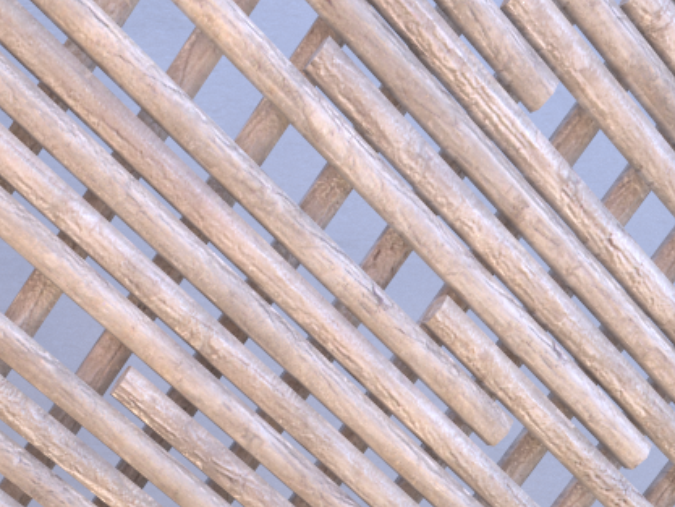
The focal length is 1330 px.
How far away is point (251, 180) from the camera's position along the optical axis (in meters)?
1.33

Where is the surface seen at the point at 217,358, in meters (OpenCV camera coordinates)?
(-0.11, 0.08, 1.31)

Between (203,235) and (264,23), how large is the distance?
1.40 meters

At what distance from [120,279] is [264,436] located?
18 cm

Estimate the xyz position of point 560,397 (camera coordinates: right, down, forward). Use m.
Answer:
(0.22, 0.13, 1.42)

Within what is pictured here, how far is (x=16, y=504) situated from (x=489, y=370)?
469mm

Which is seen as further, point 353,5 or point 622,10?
point 622,10

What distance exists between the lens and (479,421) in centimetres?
139

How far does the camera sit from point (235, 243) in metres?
1.32

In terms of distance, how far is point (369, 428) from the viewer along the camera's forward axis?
135 cm

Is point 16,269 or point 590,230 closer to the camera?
point 590,230

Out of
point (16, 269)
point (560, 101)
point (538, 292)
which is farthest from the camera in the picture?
point (560, 101)

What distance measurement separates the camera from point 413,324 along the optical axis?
1.37 m

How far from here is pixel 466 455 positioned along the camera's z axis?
1.37 meters

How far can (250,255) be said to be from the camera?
1.32 m

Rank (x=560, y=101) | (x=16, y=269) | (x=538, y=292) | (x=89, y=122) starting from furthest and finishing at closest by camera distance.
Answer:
(x=560, y=101) > (x=16, y=269) > (x=538, y=292) > (x=89, y=122)

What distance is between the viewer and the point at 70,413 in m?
1.27

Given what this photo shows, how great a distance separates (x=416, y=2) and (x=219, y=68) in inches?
52.4

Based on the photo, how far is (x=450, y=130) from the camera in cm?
139

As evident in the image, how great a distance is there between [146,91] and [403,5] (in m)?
0.24

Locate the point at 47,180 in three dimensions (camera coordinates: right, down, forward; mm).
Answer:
(-243, -56, 1276)

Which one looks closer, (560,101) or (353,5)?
(353,5)

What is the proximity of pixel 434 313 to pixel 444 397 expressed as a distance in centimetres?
7
